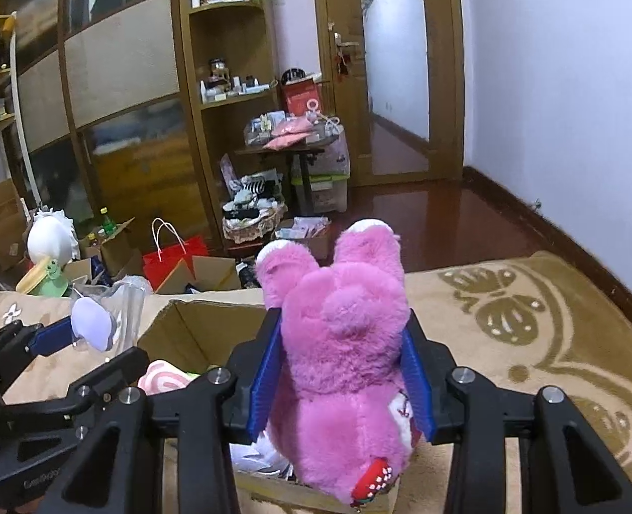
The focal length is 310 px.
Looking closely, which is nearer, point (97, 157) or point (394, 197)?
point (97, 157)

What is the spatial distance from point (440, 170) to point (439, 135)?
0.826 ft

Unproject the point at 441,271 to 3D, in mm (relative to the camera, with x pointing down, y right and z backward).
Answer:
(24, 192, -448)

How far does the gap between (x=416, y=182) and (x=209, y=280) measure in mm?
1576

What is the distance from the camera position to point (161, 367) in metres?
0.25

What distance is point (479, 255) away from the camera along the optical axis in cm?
123.8

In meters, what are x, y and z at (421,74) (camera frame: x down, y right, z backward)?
(-1.132, 0.640, -1.603)

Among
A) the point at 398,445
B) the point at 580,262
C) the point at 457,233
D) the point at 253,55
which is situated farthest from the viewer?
the point at 457,233

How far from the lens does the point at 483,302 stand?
369 millimetres

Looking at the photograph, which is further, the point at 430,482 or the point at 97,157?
the point at 97,157

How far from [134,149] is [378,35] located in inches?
59.54

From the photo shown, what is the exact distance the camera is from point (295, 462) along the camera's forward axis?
0.10 metres

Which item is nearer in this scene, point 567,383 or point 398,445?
point 398,445

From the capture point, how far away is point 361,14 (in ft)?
4.52

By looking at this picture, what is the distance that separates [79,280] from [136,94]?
80.9cm

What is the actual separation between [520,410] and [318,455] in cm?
6.6

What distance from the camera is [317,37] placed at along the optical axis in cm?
144.1

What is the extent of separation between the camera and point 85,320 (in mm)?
159

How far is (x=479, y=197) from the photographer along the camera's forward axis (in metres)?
1.72

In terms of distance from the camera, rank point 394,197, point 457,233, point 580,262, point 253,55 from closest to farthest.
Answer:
point 580,262
point 253,55
point 457,233
point 394,197

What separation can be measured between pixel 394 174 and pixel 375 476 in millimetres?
2032

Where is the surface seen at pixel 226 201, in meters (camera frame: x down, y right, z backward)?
(-0.253, -0.425, -1.403)

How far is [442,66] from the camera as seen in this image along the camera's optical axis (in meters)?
1.53
